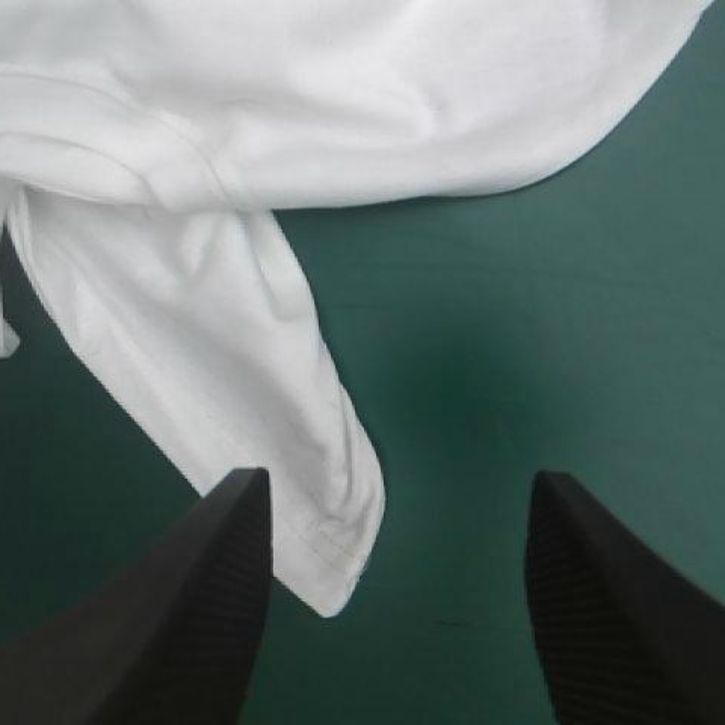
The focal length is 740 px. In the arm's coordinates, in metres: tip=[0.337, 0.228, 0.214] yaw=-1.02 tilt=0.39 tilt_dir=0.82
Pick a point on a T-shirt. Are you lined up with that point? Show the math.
T-shirt: pixel (289, 106)
Where the gripper would land: (434, 427)
Gap right in the picture ≈ -0.050 m
Gap up in the picture ≈ 0.106 m
Picture right, in the arm's axes = (cos(yaw), sin(yaw)) = (cos(-1.02), sin(-1.02)) = (0.523, -0.852)
Picture up, in the arm's axes = (-sin(yaw), cos(yaw)) = (0.852, 0.523)
Move = gap right × picture right + gap up × picture up = -0.050 × (0.523, -0.852) + 0.106 × (0.852, 0.523) = (0.064, 0.098) m
Goal = tip + move = (0.337, 0.228) + (0.064, 0.098) = (0.401, 0.326) m
Distance to move = √(0.064² + 0.098²) = 0.117 m
Lined up (within 0.02 m)? 0.117 ≥ 0.02, so no
